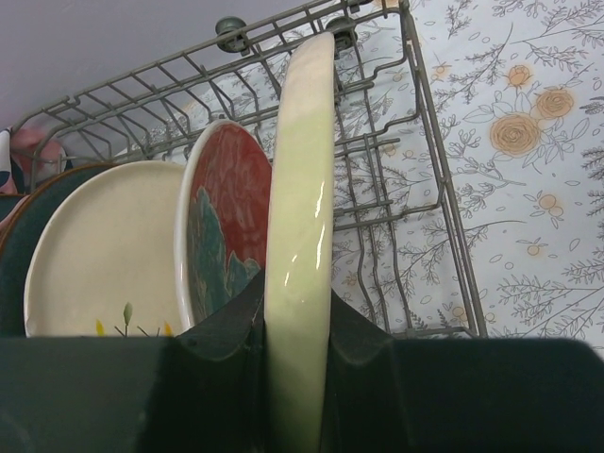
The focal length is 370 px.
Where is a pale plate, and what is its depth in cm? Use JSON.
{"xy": [300, 219], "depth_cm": 8.6}
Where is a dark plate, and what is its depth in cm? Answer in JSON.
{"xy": [22, 235], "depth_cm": 20.7}
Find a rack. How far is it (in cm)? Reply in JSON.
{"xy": [133, 112], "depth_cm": 41.5}
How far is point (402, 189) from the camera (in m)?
0.343
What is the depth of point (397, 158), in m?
0.350
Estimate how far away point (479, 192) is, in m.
0.322
